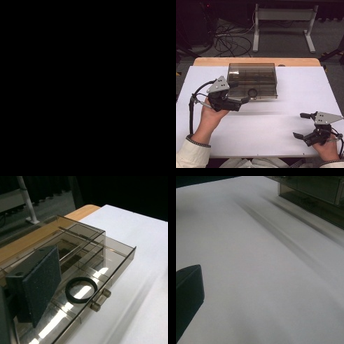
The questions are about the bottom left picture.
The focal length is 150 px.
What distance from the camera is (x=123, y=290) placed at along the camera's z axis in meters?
0.309

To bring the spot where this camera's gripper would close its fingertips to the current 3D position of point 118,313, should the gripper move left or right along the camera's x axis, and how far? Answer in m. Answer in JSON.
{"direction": "right", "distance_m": 0.035}

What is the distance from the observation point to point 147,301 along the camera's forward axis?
28.1cm

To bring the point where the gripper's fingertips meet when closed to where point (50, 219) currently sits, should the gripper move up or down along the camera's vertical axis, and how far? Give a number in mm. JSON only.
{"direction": "up", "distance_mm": 89}

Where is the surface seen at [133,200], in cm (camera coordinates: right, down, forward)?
(32.5, -39.1, 94.9)

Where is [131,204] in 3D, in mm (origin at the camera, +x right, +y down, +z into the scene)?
(317, -375, 982)

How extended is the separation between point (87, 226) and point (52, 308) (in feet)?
0.545

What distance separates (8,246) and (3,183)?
7.027ft

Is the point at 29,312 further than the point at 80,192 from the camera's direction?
No

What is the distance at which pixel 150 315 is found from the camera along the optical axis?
259 mm

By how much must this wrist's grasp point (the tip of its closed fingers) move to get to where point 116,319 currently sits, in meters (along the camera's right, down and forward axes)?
(0.030, 0.104, 0.156)

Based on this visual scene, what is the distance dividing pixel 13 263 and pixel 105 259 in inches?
7.08

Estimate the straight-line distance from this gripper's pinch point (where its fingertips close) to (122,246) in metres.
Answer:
0.169

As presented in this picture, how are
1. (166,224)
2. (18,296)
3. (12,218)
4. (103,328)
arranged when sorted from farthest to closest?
(12,218), (166,224), (103,328), (18,296)

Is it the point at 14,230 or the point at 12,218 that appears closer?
the point at 14,230

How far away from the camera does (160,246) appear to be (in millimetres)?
398

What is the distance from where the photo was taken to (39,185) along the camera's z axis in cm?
240.8

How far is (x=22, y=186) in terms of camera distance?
1.655 metres

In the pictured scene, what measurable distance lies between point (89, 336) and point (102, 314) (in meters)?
0.044

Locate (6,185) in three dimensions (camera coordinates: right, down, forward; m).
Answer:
(-0.961, -0.936, 2.082)

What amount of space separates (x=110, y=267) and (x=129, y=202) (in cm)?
82.9

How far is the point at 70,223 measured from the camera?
1.090 feet

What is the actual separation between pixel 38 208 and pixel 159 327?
7.822 ft

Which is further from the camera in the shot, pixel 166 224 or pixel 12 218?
pixel 12 218

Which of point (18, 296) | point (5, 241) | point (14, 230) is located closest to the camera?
point (18, 296)

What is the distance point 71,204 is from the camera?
2356mm

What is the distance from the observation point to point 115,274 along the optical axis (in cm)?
22.6
